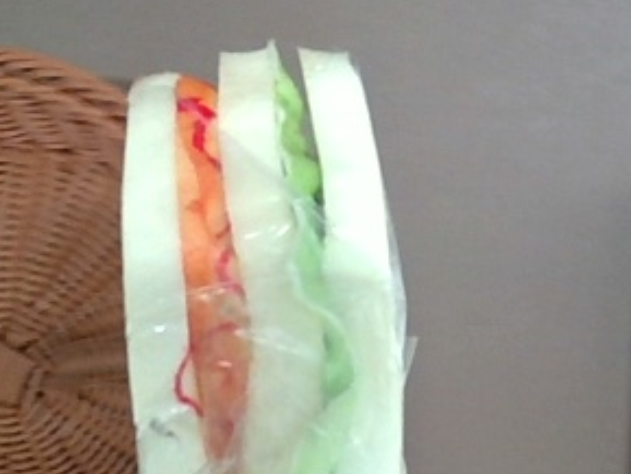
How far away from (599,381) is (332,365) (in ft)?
1.033

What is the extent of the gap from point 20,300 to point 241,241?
309 mm

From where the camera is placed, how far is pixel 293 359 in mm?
116

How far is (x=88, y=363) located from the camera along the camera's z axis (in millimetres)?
404

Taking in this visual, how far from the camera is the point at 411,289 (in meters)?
0.403

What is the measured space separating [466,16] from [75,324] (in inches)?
9.10

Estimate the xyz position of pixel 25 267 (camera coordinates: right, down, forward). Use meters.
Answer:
(-0.135, 0.015, 0.402)

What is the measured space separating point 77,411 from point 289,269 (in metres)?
0.317

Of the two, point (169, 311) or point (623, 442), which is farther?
point (623, 442)

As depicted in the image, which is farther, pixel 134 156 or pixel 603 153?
pixel 603 153

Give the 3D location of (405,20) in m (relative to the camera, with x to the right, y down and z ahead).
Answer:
(0.042, -0.099, 0.394)

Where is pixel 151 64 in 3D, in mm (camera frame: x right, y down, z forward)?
(-76, -80, 405)

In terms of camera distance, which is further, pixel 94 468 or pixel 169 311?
pixel 94 468

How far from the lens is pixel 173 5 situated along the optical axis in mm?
402

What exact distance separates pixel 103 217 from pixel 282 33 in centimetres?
11.8

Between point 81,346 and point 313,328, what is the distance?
307mm

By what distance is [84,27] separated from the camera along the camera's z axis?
16.01 inches

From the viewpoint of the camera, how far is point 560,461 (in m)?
0.403

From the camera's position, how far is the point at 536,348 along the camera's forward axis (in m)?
0.400

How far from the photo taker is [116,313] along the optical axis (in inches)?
15.74

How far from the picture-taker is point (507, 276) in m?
0.399
